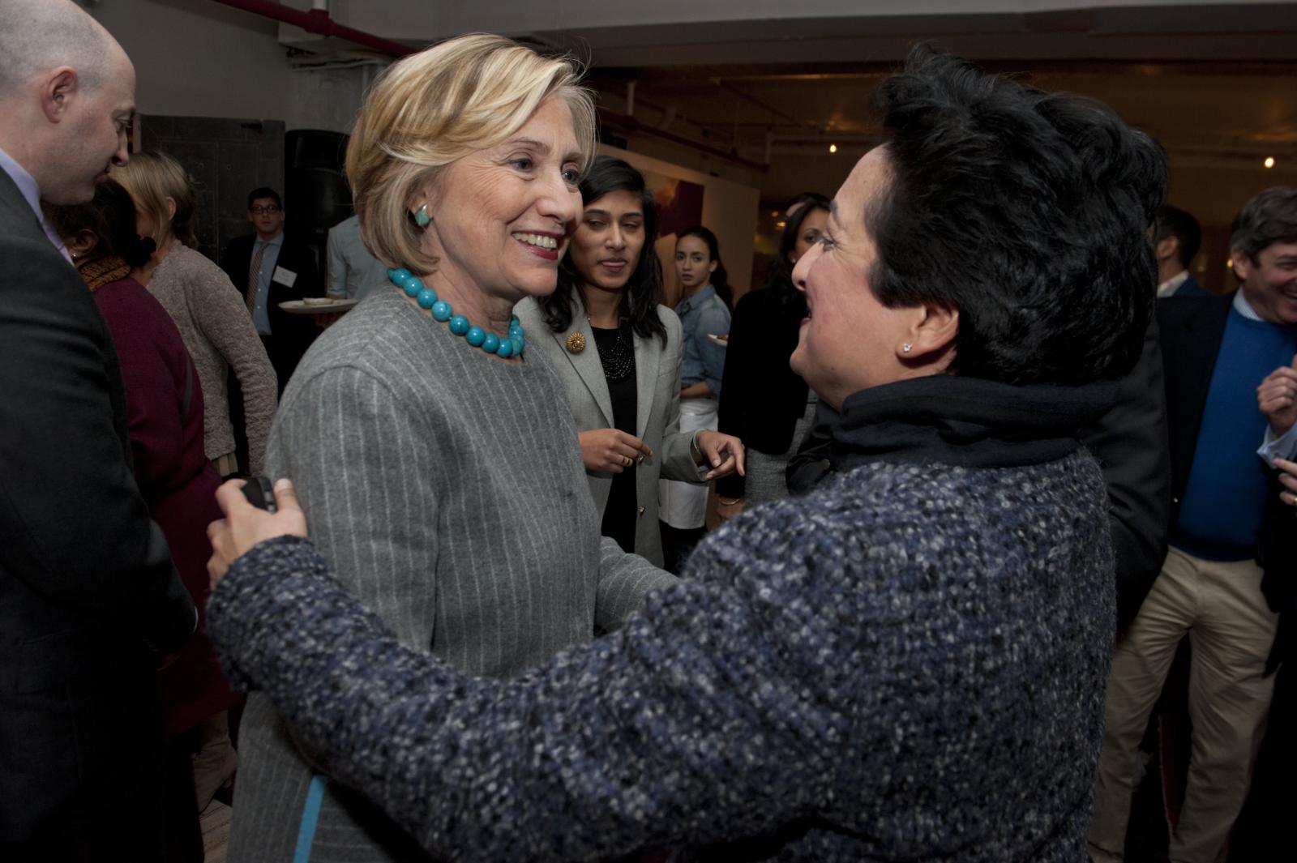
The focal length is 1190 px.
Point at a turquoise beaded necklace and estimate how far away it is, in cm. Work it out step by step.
Pixel: (460, 320)
Edges: (388, 275), (522, 354)
Apparent size = √((522 - 388)² + (354 - 275)²) = 156 px
True size ≈ 14.9 cm
Depth = focal length · true size / apparent size = 1190 · 14.9 / 156 = 113.7 cm
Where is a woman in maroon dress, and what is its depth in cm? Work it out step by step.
Pixel: (161, 486)
Edges: (109, 181), (198, 860)
Apparent size = √((198 - 109)² + (860 - 181)²) = 685 px
True size ≈ 104.4 cm
Depth = focal length · true size / apparent size = 1190 · 104.4 / 685 = 181.4 cm
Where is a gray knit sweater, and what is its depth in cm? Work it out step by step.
Pixel: (747, 685)
Edges: (235, 679), (1110, 647)
Apparent size = √((1110 - 235)² + (679 - 647)²) = 876 px
True size ≈ 62.1 cm
Depth = focal length · true size / apparent size = 1190 · 62.1 / 876 = 84.4 cm
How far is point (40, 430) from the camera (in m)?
1.191
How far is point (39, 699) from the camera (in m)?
1.232
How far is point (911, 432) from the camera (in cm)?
92.4
